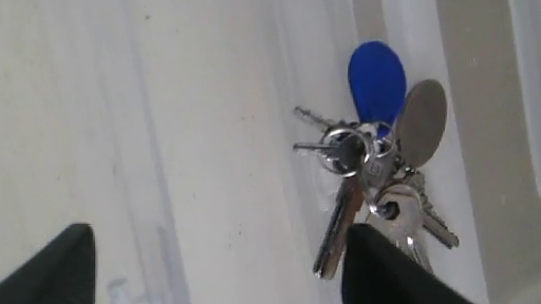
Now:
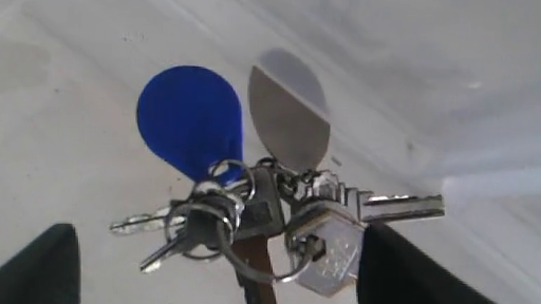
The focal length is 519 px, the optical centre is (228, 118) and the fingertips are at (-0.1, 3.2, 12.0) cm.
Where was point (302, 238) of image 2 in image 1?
[388, 201]
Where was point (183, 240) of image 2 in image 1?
[332, 148]
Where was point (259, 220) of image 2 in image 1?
[370, 173]
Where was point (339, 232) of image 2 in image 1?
[412, 212]
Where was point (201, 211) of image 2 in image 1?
[358, 139]
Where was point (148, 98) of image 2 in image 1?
[360, 55]
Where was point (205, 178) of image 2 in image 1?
[369, 122]
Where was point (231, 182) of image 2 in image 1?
[379, 137]
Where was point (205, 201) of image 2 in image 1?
[365, 135]
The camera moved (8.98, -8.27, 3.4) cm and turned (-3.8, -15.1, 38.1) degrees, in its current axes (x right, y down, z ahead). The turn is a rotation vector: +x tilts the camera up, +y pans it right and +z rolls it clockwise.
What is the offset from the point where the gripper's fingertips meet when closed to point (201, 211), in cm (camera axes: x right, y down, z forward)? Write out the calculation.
In image 1: (358, 139)
Lens distortion: small
With the camera's turn undone = (358, 139) rotated by (3.8, 15.1, -38.1) degrees = (479, -34)
Shift in x = 479 − 201 = 278 px
Pixels from centre = 479 − 228 = 251 px
Depth = (focal length × move right − pixels from centre × move ahead) / shift = (519 × 8.98 − 251 × 3.4) / 278 = (4660.62 − 853.4) / 278 = 3807.22 / 278 = 13.7 cm
Right of the camera = (x − centre x) × depth / focal length = (201 − 228) × 13.7 / 519 = -0.7 cm
Down from the camera = (y − centre y) × depth / focal length = (211 − 118) × 13.7 / 519 = 2.5 cm
Offset = (right, down, depth) − fingertips = (-0.7, 2.5, 13.7) − (-0.1, 3.2, 12.0) = (-0.6, -0.7, 1.7) cm
Between the fingers? no
